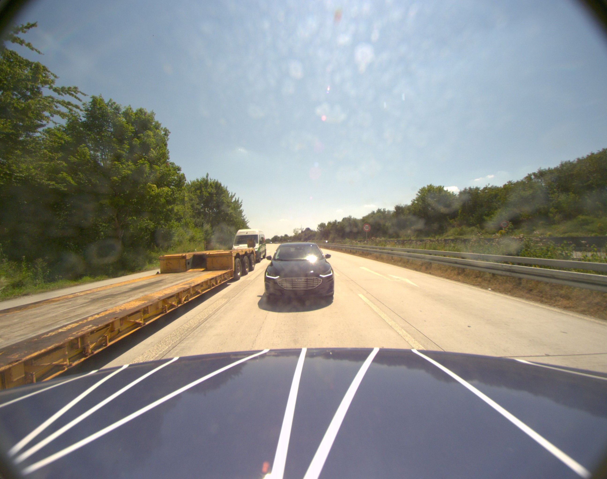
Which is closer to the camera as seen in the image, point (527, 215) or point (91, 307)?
point (91, 307)

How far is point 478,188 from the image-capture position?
28.0 metres

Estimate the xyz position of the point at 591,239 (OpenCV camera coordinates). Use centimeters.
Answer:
(2002, -15, 1487)

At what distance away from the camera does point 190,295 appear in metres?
4.94

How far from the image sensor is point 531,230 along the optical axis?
19789 millimetres

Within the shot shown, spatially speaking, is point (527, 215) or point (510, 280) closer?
point (510, 280)

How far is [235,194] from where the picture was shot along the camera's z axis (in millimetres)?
43913

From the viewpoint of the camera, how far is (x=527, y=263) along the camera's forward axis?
622 centimetres

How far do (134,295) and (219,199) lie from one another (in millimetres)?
34558

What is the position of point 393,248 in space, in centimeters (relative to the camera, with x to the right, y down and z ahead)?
(657, 51, 1574)

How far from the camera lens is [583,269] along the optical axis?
4.51 m

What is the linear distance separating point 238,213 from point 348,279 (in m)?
35.3

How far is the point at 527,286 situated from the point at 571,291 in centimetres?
141

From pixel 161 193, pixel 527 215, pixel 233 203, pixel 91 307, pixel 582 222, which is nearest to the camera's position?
pixel 91 307

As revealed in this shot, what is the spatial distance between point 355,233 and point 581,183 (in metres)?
51.3

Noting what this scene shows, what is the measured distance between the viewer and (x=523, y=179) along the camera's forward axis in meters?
22.4

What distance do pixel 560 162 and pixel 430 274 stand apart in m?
23.4

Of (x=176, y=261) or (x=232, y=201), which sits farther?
(x=232, y=201)

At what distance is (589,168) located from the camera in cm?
1724

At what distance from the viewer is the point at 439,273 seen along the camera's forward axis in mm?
8612

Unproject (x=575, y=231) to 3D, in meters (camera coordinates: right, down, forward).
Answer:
(21.14, -0.83, 16.62)

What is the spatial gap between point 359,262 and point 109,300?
12.6m

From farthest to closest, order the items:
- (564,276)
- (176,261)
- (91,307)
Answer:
(176,261) > (564,276) > (91,307)
